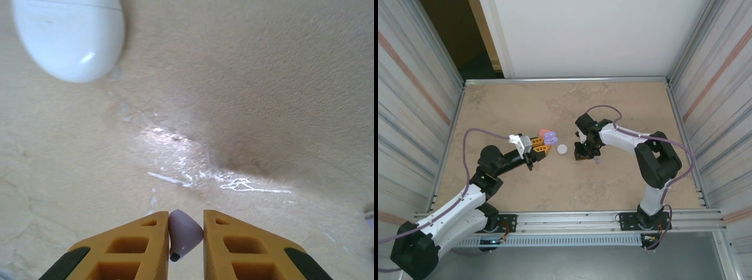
the surface at column 229, row 120-to-surface at column 28, row 206 depth gap = 87 millimetres
camera range to the purple earbud located at column 186, row 233 = 91 millimetres
camera range to the white case located at column 70, row 35 = 92 millimetres
the surface at column 56, row 109 z-depth = 136 millimetres
